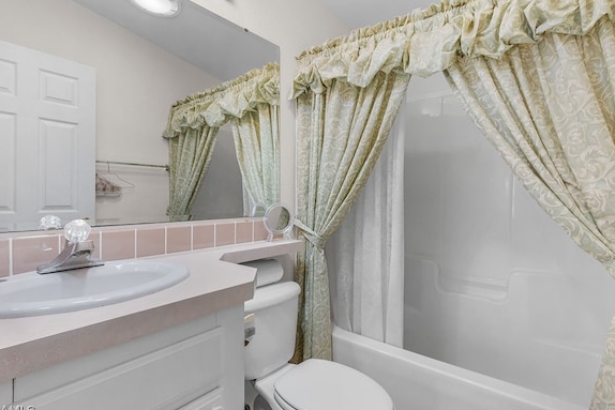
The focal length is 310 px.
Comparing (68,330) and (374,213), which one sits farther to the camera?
(374,213)

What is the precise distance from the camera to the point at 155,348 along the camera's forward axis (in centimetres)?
64

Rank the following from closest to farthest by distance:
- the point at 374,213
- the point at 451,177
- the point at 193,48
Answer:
the point at 193,48, the point at 374,213, the point at 451,177

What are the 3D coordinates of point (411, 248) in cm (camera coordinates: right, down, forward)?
(73, 31, 222)

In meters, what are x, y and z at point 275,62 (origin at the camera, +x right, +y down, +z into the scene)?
(-0.17, -0.77, 1.66)

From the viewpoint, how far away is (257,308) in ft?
4.11

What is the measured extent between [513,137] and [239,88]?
121 centimetres

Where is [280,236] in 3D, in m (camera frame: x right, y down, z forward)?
(-0.15, 0.17, 1.69)

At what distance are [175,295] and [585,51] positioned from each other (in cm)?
145

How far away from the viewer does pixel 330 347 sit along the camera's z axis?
5.35ft

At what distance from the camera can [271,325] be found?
132 cm

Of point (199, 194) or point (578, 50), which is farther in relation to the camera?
point (199, 194)

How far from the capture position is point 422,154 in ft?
7.13

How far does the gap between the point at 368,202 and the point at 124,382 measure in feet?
4.24

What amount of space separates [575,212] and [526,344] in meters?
1.15

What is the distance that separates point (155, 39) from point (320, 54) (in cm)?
83

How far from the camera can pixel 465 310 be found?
2.00 meters

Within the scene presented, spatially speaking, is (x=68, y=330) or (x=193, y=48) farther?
(x=193, y=48)

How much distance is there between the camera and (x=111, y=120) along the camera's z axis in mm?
1098

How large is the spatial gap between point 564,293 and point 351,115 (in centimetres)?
152

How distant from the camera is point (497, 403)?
1162 mm

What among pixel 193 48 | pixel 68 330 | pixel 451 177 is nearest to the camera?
pixel 68 330

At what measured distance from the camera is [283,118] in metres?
1.71
